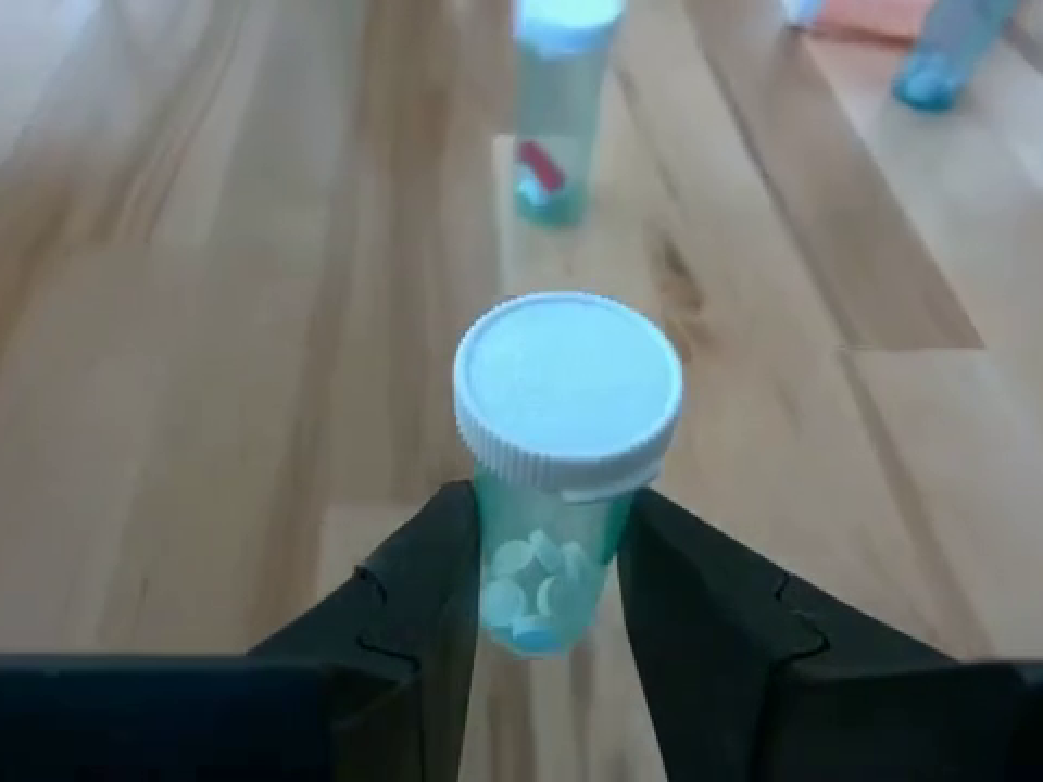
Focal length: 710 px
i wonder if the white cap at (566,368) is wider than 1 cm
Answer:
Yes
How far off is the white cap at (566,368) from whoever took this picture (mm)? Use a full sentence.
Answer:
Measured from the camera, the white cap at (566,368) is 81 mm away.
